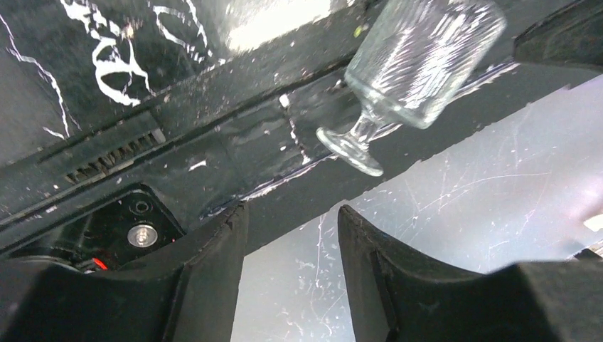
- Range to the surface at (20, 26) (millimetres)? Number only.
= 152
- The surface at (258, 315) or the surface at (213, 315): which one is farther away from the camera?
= surface at (258, 315)
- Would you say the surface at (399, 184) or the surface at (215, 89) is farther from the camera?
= surface at (399, 184)
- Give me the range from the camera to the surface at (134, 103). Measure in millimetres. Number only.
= 186
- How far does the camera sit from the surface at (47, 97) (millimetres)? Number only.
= 170
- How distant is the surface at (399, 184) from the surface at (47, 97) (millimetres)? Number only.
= 276
